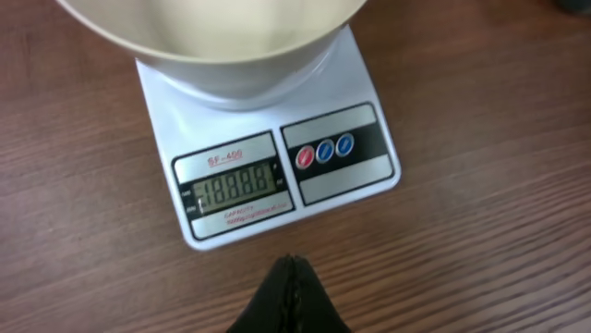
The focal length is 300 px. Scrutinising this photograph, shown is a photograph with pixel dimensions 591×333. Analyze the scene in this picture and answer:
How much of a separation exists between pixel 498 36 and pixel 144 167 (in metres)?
0.305

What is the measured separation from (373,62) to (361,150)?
0.269ft

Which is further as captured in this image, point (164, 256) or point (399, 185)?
point (399, 185)

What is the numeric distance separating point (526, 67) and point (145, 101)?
0.309 m

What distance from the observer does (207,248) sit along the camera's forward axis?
0.619 feet

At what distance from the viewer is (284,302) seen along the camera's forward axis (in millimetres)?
72

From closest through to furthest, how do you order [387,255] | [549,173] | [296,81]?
[296,81] < [387,255] < [549,173]

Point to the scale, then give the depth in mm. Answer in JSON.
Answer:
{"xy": [276, 181], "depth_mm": 197}

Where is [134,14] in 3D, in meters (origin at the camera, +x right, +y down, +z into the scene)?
(-0.094, -0.088, 0.171)

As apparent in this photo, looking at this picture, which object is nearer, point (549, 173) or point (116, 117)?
point (116, 117)

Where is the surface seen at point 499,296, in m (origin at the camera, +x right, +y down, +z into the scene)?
(0.146, 0.093, 0.214)

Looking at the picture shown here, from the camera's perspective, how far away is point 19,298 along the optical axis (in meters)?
0.189

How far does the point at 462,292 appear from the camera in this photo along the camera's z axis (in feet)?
0.697

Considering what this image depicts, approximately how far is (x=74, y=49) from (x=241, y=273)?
20.5 centimetres

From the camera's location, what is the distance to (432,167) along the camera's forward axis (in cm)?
22.7

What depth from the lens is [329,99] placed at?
0.674ft

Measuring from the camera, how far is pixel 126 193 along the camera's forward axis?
0.206 meters

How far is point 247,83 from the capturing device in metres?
0.153
